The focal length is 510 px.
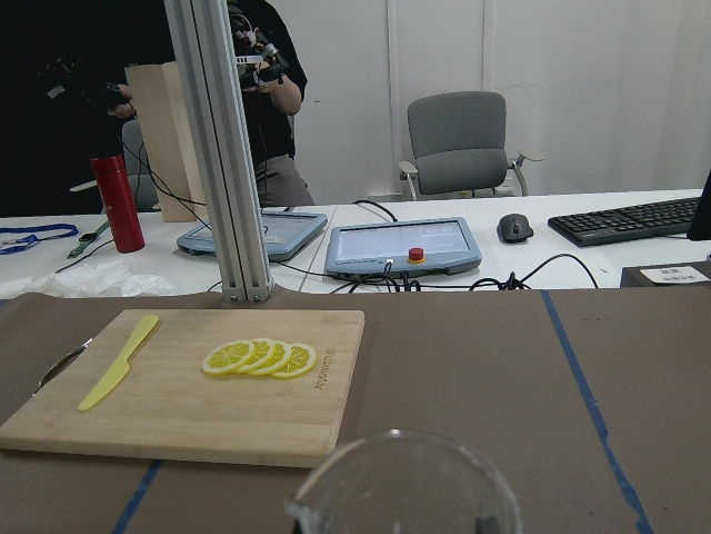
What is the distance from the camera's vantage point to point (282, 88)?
162.0 centimetres

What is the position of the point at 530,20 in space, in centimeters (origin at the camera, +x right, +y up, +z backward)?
(76.1, 107.3, -225.1)

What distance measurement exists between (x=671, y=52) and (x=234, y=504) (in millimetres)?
2627

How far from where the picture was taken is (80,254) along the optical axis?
122.1cm

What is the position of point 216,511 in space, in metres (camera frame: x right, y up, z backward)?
(-0.113, -0.197, -0.411)

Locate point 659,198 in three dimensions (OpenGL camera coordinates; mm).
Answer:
(729, 161, -1237)

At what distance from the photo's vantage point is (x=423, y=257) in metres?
0.965

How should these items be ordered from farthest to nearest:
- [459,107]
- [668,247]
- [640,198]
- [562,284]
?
[459,107]
[640,198]
[668,247]
[562,284]

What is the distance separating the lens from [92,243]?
1.284m

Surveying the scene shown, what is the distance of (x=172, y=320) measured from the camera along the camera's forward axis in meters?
0.654

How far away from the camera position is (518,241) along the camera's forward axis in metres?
1.077

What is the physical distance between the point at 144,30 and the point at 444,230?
81.9cm

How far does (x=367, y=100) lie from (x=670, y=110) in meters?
1.403

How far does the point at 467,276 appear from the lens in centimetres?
95.3

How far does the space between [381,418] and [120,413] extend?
25.5 centimetres

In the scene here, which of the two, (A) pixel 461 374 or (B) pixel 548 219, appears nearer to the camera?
(A) pixel 461 374

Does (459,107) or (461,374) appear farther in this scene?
(459,107)

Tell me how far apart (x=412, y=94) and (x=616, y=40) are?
0.914 m

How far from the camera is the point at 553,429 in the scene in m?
0.462

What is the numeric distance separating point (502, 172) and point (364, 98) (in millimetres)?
740

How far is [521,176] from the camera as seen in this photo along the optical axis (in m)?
2.243

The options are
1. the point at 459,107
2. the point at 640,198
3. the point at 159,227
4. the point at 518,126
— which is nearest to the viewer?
the point at 640,198

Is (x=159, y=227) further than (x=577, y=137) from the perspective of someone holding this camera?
No
